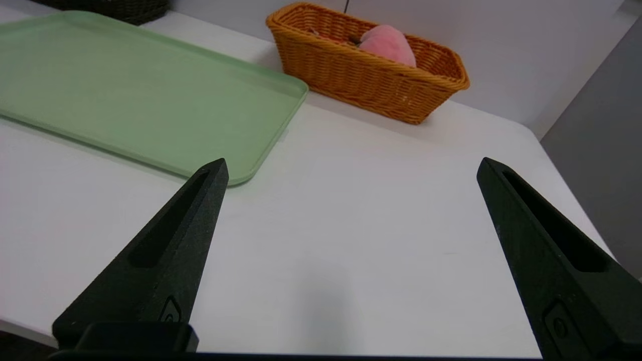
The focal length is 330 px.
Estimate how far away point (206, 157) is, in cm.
32.1
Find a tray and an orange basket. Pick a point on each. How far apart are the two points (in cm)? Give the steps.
Tray: at (163, 102), depth ≈ 37.7 cm
Orange basket: at (399, 91), depth ≈ 45.0 cm
Offset across the image ≈ 29.3 cm
Depth offset = 45.0 - 37.7 = 7.3 cm
Distance = √(offset across the image² + depth offset²) = √(29.3² + 7.3²) = 30.2 cm
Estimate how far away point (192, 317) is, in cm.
20.4
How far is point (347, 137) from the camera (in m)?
0.417
